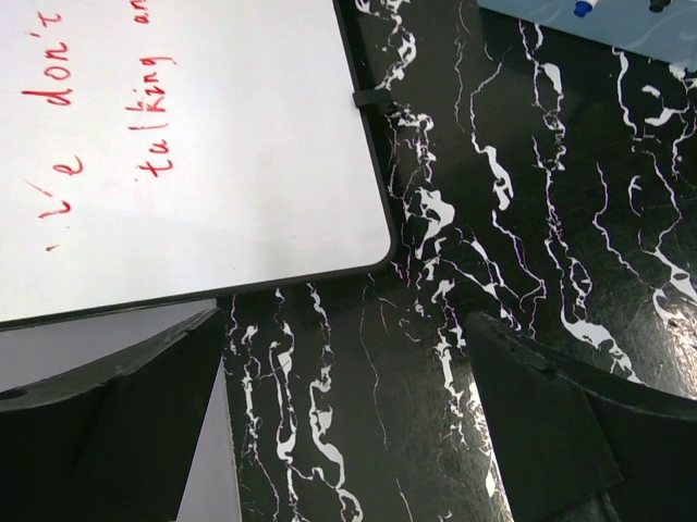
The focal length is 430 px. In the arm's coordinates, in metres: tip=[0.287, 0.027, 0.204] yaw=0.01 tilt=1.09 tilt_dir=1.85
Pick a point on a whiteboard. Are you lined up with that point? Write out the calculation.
Whiteboard: pixel (185, 151)
Spot straight below the gripper: (459, 328)
Offset right in the image ≈ -0.172 m
Offset up in the image ≈ 0.126 m
Image right, in the arm's axes = (cos(yaw), sin(yaw)) = (cos(0.01), sin(0.01)) = (1.000, 0.010)
Image up, in the arm's axes = (-sin(yaw), cos(yaw)) = (-0.010, 1.000)
Move = offset right × image right + offset up × image up = -0.172 × (1.000, 0.010) + 0.126 × (-0.010, 1.000) = (-0.173, 0.124) m
Goal = tip + move = (0.287, 0.027) + (-0.173, 0.124) = (0.114, 0.151) m
Distance to move = √((-0.173)² + 0.124²) = 0.213 m
Lined up (within 0.02 m)? 0.213 ≥ 0.02, so no
